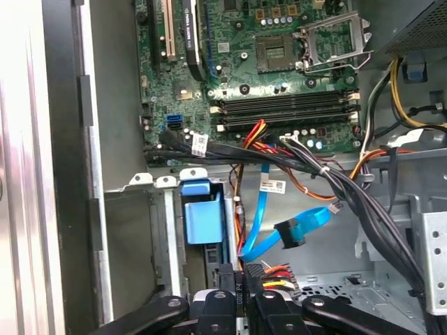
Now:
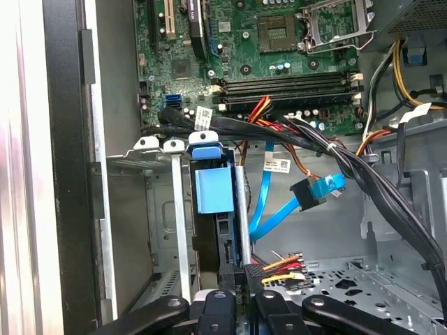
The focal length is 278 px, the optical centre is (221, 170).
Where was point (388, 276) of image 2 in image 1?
[384, 293]
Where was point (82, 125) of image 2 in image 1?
[81, 166]
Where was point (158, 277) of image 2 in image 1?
[162, 289]
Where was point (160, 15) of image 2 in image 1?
[162, 38]
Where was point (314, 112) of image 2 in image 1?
[311, 131]
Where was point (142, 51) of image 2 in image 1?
[145, 73]
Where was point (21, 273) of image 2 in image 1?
[35, 283]
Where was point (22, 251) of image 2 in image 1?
[35, 262]
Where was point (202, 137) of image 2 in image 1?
[192, 173]
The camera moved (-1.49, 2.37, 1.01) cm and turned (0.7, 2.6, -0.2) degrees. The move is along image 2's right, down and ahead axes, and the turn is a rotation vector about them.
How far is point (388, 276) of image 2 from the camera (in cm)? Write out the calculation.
Same point in image 1: (384, 293)
Lens distortion: small
Without the rotation = (384, 293) rotated by (-0.7, -2.6, 0.2) degrees = (368, 294)
Shift in x = 368 - 388 = -20 px
Pixels from centre = 368 - 221 = 147 px
Depth = (focal length * move right - pixels from centre * move ahead) / shift = (278 * (-1.49) - 147 * 1.01) / (-20) = (-414.22 - 148.47) / (-20) = -562.69 / (-20) = 28.1 cm
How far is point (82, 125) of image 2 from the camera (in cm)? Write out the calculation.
Same point in image 1: (81, 166)
Lens distortion: small
Without the rotation = (81, 166) rotated by (-0.7, -2.6, 0.2) degrees = (65, 169)
Shift in y = 169 - 125 = 44 px
Pixels from centre = 169 - 170 = -1 px
Depth = (focal length * move down - pixels from centre * move ahead) / shift = (278 * 2.37 - (-1) * 1.01) / 44 = (658.86 - (-1.01)) / 44 = 659.87 / 44 = 15.0 cm
